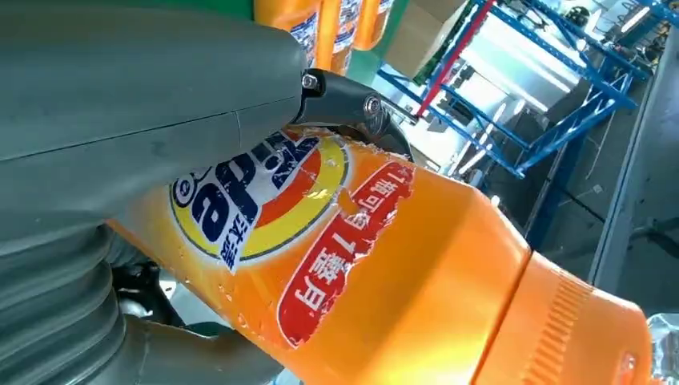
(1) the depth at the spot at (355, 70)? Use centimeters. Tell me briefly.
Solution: Somewhere near 84.3 cm.
